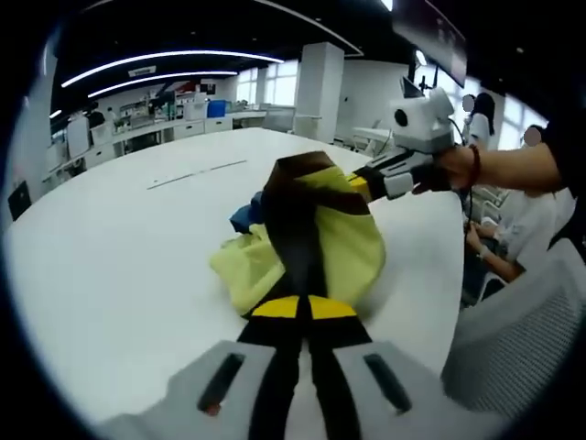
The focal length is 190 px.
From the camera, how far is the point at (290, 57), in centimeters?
About 414.2 centimeters.
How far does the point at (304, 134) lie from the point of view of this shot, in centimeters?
Close to 369.8 centimeters.
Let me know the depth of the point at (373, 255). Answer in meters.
Approximately 0.140 meters.
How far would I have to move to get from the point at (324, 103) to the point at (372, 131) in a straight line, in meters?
2.145 meters or so.
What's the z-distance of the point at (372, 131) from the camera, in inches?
Approximately 80.8 inches.
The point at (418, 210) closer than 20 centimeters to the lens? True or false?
False
